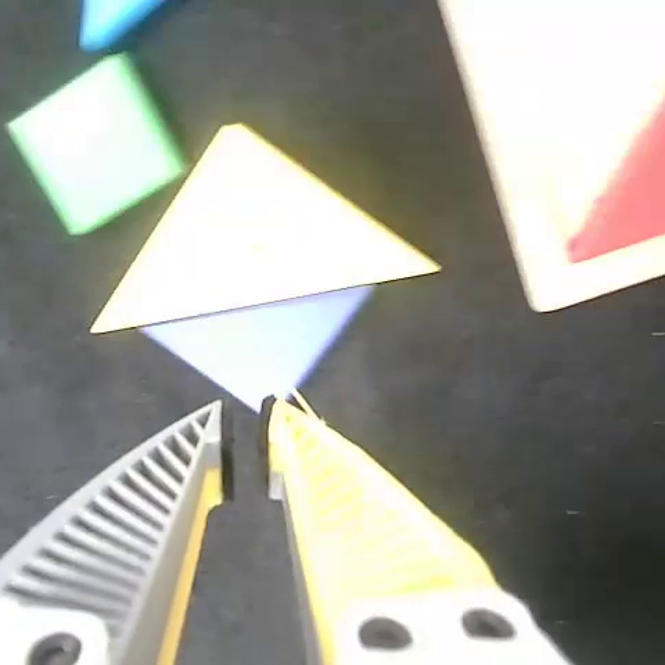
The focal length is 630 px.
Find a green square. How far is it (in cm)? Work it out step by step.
Position in the image: (96, 142)
Endpoints: (62, 87), (134, 204)
Apparent span = sqrt((134 - 62)^2 + (204 - 87)^2) = 137 px
Real span: about 3.6 cm
Distance from the camera = focal length * real span / apparent span = 630 * 3.6 / 137 = 16.6 cm
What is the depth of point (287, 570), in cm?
20.5
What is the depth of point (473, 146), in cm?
17.1
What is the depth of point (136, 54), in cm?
17.6
